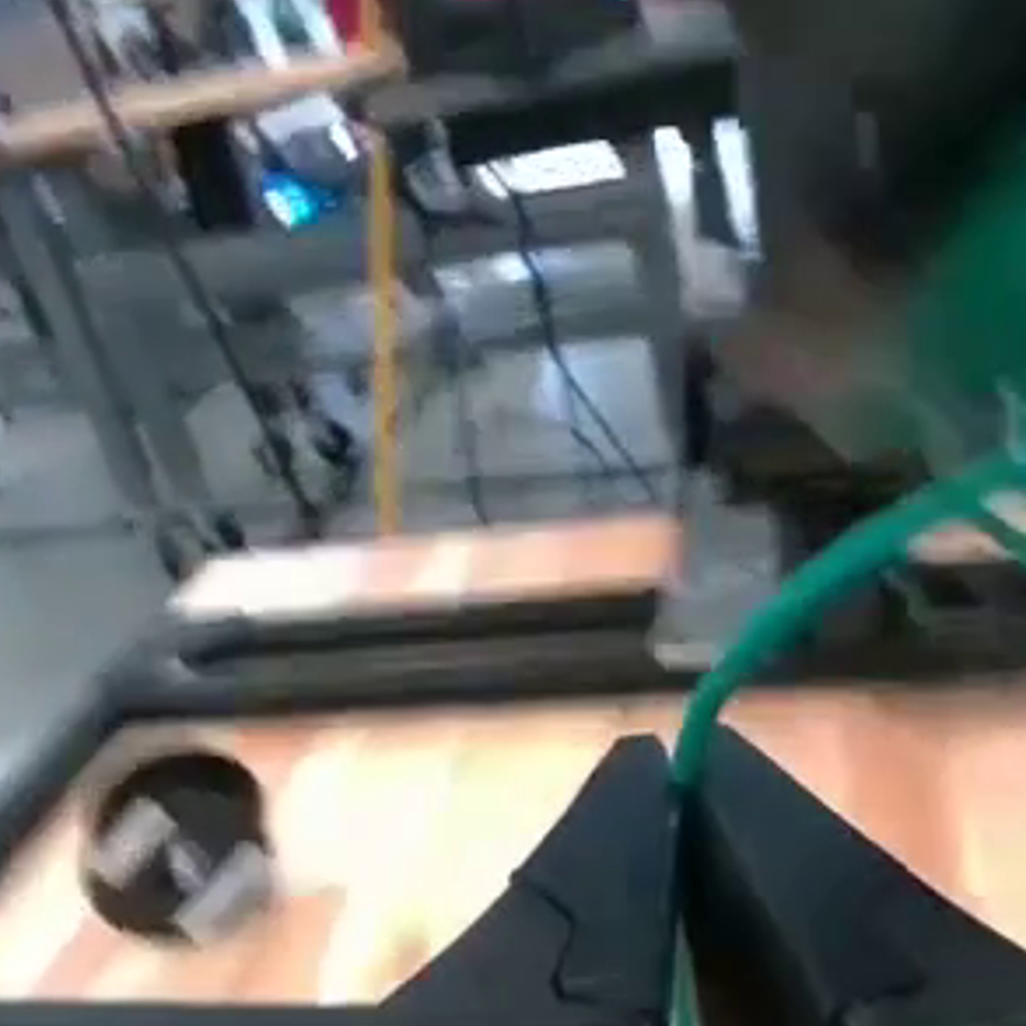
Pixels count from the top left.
How far is the small black labelled disc from me, looking through this camera?
=> approximately 16.4 in
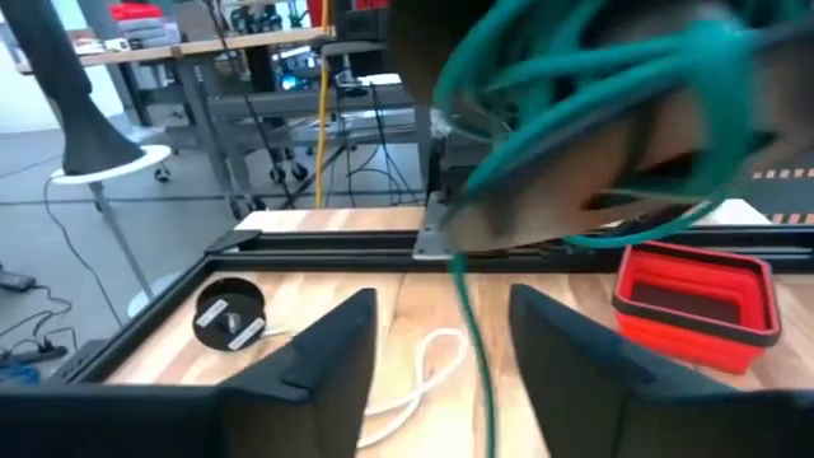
How far is the spool at (x=230, y=316) from me, looking through this camera?
=> approximately 15.8 in
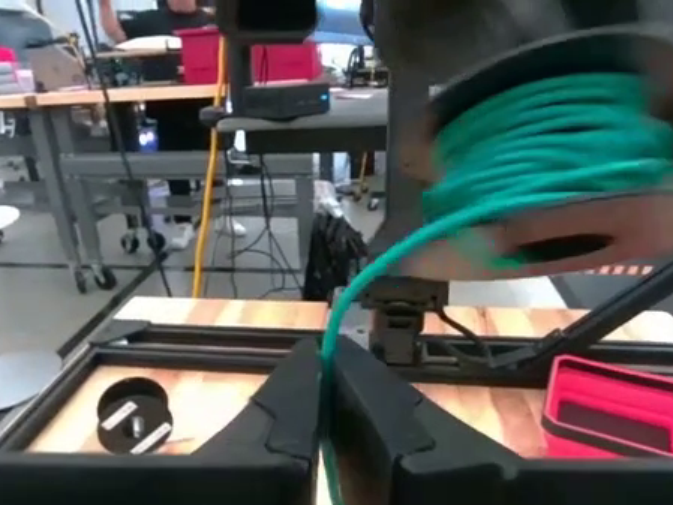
How far is the small dark spool at (x=137, y=390) from me, looking through this camera?
=> approximately 18.1 in
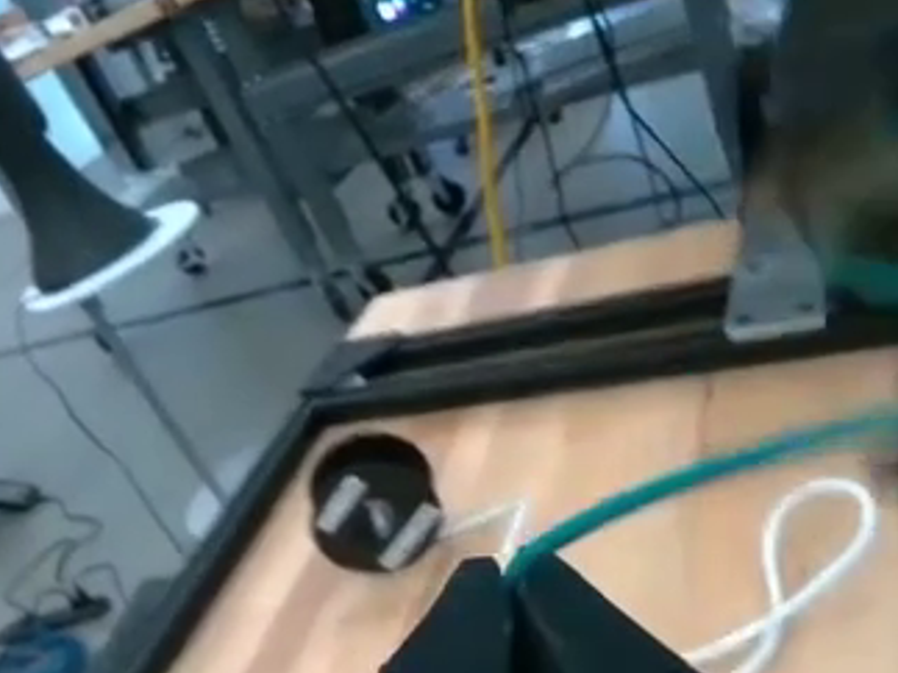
How far is the small black labelled disc from me, looking through this camera?
=> approximately 18.0 in
